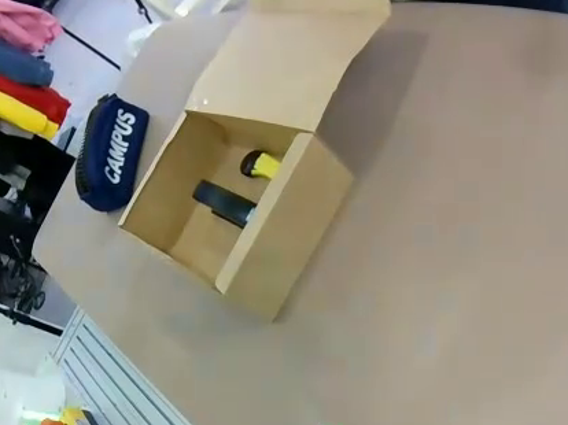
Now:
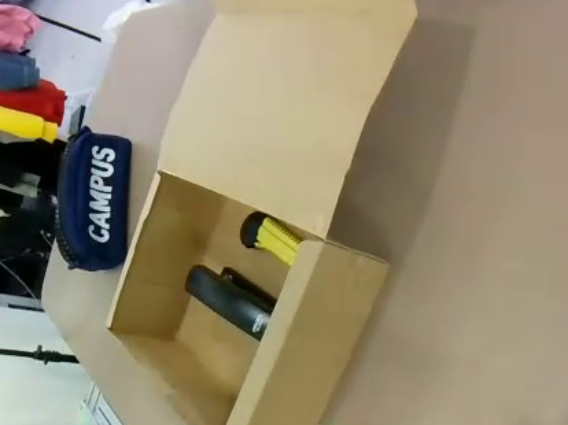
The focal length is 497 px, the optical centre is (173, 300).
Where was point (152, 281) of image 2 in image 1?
[162, 197]
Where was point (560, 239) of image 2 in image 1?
[474, 151]
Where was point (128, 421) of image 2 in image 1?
[110, 330]
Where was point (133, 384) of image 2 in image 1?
[121, 298]
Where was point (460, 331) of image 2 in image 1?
[403, 212]
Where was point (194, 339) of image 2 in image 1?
[188, 251]
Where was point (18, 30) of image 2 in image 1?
[41, 34]
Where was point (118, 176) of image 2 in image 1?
[135, 136]
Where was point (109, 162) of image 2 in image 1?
[129, 124]
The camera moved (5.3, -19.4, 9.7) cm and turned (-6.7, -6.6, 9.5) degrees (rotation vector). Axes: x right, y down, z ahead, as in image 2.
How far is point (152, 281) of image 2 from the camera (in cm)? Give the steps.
Match in image 1: (162, 197)
Lens distortion: small
Corrected for the turn = (162, 197) rotated by (6.7, 6.6, -9.5) degrees = (197, 133)
Parallax in y = 133 − 281 = -148 px
Pixels from centre = 133 − 300 = -167 px
Depth = (focal length × move down − pixels from centre × move ahead) ÷ parallax = (497 × (-19.4) − (-167) × 9.7) ÷ (-148) = (-9641.8 − (-1619.9)) ÷ (-148) = -8021.9 ÷ (-148) = 54.2 cm
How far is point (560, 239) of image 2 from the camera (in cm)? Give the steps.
Match in image 1: (474, 151)
Lens distortion: too large to triangulate
Depth by eye ≈ 24.4 cm
